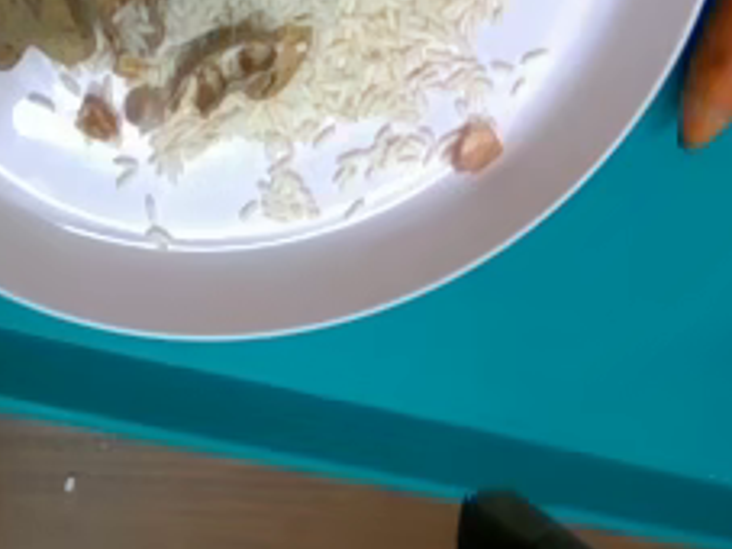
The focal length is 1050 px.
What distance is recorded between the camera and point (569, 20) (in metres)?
0.241

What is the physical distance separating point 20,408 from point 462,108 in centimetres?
13.3

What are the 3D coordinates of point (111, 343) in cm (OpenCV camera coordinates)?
(-6.8, 1.9, 27.6)

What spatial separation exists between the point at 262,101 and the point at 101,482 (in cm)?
14.2

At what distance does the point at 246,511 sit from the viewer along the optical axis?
335 mm

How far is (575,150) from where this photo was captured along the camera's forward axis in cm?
24.9

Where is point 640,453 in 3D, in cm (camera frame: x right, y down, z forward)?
(8.3, 5.5, 35.7)

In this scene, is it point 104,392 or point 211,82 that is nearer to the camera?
point 211,82

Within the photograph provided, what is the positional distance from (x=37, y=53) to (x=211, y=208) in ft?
0.194

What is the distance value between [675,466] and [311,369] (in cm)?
13.4

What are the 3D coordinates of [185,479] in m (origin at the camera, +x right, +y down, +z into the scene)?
(-0.055, 0.061, 0.319)

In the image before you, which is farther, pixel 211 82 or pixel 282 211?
pixel 282 211

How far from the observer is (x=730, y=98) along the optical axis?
0.250 meters

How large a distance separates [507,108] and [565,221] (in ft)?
0.150

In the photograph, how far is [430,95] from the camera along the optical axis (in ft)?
0.802

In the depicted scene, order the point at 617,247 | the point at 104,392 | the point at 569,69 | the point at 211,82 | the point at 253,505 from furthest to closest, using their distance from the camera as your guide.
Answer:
the point at 253,505 → the point at 617,247 → the point at 104,392 → the point at 569,69 → the point at 211,82

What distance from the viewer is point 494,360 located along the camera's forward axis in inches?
12.34

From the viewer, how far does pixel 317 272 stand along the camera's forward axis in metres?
0.260

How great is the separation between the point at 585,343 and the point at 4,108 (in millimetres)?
179

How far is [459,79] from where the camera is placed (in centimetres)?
24.4

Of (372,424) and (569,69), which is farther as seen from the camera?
(372,424)

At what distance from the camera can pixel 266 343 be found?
0.290 m

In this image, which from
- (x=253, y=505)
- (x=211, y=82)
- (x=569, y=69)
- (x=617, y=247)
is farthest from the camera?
(x=253, y=505)
